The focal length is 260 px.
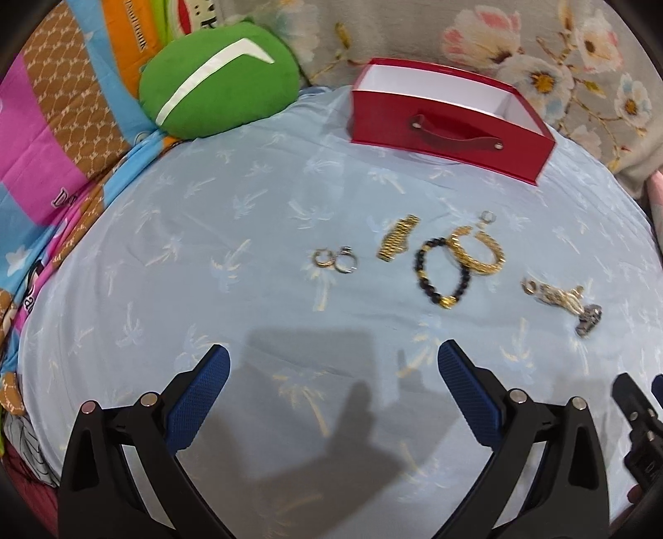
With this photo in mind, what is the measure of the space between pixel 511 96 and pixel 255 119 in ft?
1.861

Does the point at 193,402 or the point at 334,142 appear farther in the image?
the point at 334,142

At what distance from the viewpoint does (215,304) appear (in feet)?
0.645

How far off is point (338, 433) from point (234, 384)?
3.11 inches

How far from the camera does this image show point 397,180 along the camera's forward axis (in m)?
0.295

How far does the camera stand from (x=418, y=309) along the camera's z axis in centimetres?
19.0

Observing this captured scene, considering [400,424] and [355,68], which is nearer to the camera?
[400,424]

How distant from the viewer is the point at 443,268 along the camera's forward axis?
21.3 cm

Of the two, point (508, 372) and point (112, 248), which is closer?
point (508, 372)

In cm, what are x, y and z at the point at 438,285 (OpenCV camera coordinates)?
(9.0, 1.4, 20.3)

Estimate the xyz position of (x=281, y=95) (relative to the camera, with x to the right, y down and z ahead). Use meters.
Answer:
(-0.110, -0.377, 0.453)

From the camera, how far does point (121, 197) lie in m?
0.316

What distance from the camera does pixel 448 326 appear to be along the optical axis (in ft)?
0.588

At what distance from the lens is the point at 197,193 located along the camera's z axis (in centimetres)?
29.9

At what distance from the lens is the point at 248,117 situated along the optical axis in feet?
1.432

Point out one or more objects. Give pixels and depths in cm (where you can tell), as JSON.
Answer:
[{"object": "colourful quilt", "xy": [49, 124]}, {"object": "open red box", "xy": [446, 137]}, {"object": "small earring", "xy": [487, 216], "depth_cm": 25.7}, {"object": "light blue bedsheet", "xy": [206, 257], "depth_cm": 22.8}, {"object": "gold watch band", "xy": [397, 243]}, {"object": "green cushion", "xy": [216, 78], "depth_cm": 36.0}]

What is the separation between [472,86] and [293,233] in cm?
52.0

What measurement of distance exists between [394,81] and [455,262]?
18.46 inches
